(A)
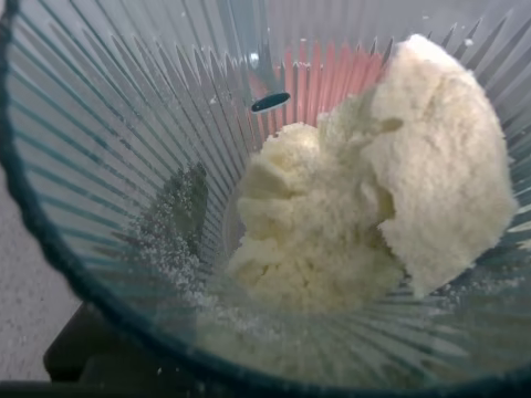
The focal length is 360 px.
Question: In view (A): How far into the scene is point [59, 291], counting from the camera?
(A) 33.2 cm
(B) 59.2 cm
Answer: (A) 33.2 cm

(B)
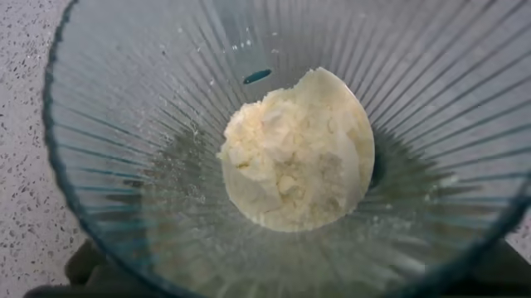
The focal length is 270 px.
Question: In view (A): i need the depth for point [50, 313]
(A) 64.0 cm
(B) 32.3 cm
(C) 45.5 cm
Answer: (B) 32.3 cm

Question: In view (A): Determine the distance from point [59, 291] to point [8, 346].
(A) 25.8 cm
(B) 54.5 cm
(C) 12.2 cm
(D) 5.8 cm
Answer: (D) 5.8 cm

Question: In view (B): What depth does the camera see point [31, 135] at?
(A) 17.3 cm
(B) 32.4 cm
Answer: (A) 17.3 cm

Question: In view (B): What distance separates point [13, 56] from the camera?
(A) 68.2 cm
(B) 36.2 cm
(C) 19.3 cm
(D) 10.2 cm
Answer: (C) 19.3 cm

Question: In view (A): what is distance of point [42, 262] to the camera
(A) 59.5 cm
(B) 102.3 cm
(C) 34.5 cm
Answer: (C) 34.5 cm

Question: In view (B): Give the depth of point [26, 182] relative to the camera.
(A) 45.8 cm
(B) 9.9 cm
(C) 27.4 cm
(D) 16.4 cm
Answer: (D) 16.4 cm

